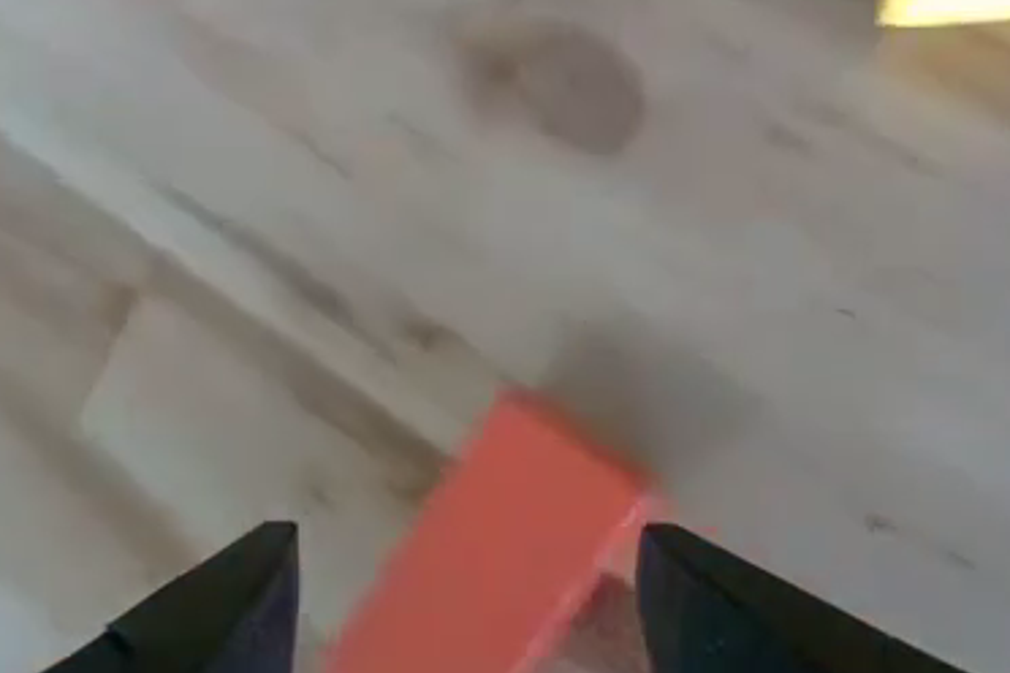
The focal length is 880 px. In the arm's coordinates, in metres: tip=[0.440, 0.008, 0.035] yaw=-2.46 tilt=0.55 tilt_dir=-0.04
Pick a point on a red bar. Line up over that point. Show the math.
Red bar: pixel (479, 609)
Spot straight below the gripper: (552, 537)
Gap right in the picture ≈ -0.011 m
Gap up in the picture ≈ -0.013 m
Picture right, in the arm's axes = (cos(yaw), sin(yaw)) = (cos(-2.46), sin(-2.46)) = (-0.777, -0.630)
Picture up, in the arm's axes = (-sin(yaw), cos(yaw)) = (0.630, -0.777)
Move = gap right · picture right + gap up · picture up = -0.011 · (-0.777, -0.630) + (-0.013) · (0.630, -0.777) = (0.000, 0.017) m
Target = tip + move = (0.440, 0.008) + (0.000, 0.017) = (0.440, 0.025) m
Length of the move = √(0.000² + 0.017²) = 0.017 m
Lined up already (within 0.02 m)? 0.017 < 0.02, so yes
